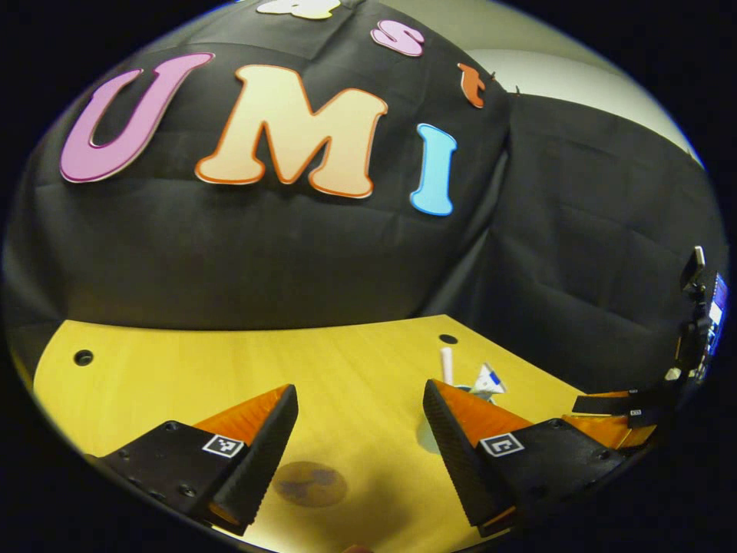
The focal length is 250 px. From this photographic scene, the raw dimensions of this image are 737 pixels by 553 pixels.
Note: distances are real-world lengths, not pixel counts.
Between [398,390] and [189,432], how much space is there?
1.307ft

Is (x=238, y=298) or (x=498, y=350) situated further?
(x=498, y=350)

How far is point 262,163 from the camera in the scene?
1.163 feet

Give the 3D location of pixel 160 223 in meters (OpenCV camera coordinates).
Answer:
(-0.350, -0.106, 0.298)

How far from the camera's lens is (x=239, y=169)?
33.6 cm

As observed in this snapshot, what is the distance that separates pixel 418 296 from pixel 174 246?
0.596 meters

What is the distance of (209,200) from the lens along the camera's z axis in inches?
13.13

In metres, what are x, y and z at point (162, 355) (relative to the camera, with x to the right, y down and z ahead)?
(-0.365, 0.154, 0.299)

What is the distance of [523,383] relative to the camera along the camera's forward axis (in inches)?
16.93

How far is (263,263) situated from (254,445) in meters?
0.407

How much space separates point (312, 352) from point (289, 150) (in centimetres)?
43.7

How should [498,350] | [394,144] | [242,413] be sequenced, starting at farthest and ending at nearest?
1. [498,350]
2. [394,144]
3. [242,413]

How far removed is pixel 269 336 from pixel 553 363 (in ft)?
2.770

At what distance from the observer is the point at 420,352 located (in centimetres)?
54.4

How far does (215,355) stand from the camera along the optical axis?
14.18 inches

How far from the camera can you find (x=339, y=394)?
1.181ft

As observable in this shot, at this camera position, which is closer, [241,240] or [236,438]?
[236,438]

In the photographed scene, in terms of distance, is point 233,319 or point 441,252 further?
point 441,252

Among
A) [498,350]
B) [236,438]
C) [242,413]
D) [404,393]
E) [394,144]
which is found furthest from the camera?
[498,350]

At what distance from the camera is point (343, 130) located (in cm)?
40.3

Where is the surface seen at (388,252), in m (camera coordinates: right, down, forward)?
(0.045, -0.063, 0.561)

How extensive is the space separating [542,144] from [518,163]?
0.436 feet

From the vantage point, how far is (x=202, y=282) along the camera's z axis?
0.378 metres
